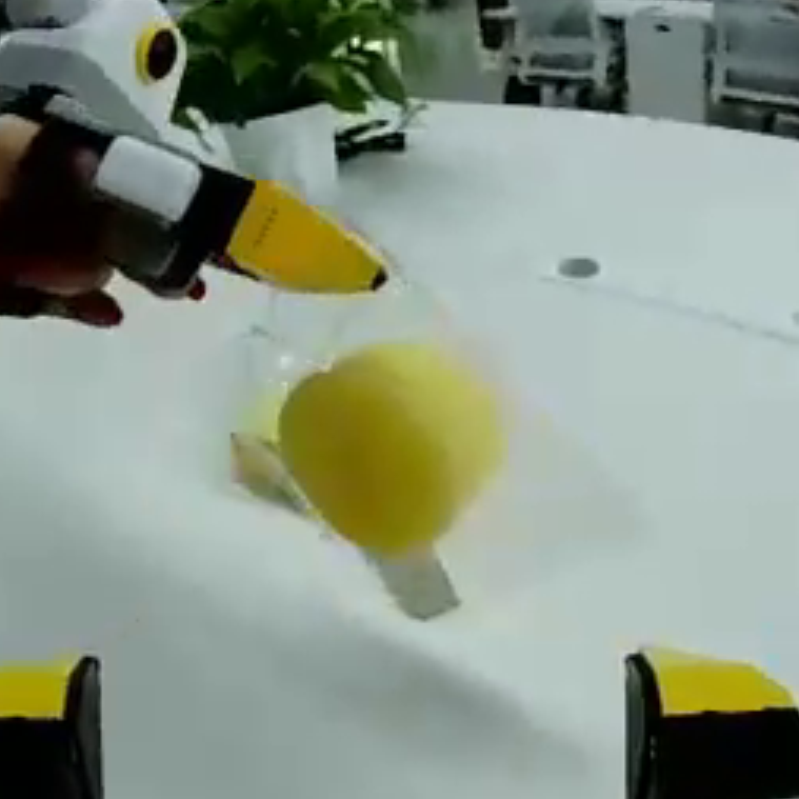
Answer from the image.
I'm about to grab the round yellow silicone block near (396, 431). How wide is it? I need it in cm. About 7.7 centimeters
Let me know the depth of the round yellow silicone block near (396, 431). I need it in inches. About 8.9 inches
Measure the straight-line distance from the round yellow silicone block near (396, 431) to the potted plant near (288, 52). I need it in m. About 0.681 meters
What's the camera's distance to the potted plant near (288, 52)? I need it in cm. About 75.6 centimeters
